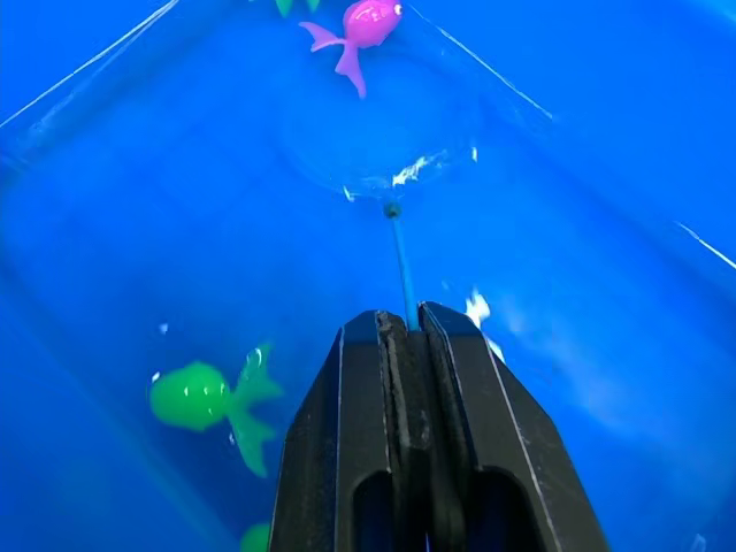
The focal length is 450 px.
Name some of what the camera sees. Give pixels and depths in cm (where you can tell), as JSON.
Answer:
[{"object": "pink fish", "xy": [366, 23], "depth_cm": 15.2}, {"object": "net", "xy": [399, 246]}]

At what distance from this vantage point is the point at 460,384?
0.065m

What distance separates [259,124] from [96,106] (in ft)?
0.192

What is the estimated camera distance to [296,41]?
162 millimetres

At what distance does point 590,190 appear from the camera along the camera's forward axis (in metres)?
0.148

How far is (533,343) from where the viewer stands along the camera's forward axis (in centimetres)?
13.7

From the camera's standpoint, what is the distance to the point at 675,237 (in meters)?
0.143

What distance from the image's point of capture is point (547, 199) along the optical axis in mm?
150

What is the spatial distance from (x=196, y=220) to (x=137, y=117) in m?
0.046

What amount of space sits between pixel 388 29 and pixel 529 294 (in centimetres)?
10.3

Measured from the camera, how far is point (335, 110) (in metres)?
0.157

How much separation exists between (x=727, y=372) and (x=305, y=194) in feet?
0.466

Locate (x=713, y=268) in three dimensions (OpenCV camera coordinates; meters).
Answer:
(0.110, -0.001, 0.141)

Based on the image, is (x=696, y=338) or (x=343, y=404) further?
(x=696, y=338)

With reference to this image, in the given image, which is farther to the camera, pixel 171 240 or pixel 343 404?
pixel 171 240

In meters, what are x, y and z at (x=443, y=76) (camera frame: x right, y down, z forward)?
(0.027, -0.070, 0.159)

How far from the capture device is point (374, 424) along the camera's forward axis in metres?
0.061

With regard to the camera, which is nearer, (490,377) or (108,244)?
(490,377)
